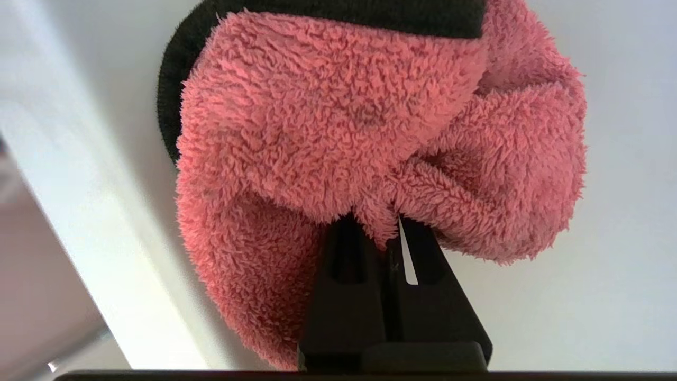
<question>Find the depth of the spot at pixel column 420, row 188. (Unit: cm) Round it.</question>
<answer>10 centimeters.</answer>
